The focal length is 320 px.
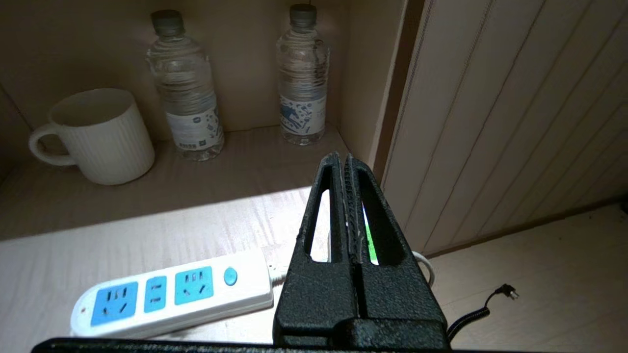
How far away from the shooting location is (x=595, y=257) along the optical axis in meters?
1.323

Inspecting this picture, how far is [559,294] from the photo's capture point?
1.207m

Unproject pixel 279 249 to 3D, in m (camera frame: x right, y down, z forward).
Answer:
(-0.041, 0.086, 0.380)

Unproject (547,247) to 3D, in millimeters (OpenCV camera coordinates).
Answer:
(997, 302, 1348)

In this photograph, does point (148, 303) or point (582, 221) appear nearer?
point (148, 303)

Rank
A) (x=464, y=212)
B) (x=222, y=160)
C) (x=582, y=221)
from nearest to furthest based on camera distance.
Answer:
1. (x=222, y=160)
2. (x=464, y=212)
3. (x=582, y=221)

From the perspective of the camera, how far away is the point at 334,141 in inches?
20.82

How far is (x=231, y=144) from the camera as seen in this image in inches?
20.38

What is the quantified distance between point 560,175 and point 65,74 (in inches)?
51.01

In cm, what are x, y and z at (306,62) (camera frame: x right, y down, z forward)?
(-1.0, -15.2, 42.2)

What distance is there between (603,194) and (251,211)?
1561 millimetres

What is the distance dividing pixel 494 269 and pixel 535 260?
192 mm

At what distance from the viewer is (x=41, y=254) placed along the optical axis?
14.20 inches

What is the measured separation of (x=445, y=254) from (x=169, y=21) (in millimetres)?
1294

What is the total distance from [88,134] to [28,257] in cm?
15.2

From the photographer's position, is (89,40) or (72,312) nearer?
(72,312)

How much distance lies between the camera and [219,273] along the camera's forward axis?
1.046 feet

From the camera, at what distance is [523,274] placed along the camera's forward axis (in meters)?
1.265

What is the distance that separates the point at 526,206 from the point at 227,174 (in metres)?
1.133

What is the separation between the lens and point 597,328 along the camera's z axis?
1123 millimetres

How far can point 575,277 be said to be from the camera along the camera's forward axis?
1257 mm

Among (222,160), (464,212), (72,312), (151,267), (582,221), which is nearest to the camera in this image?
(72,312)

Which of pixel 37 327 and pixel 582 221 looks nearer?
pixel 37 327
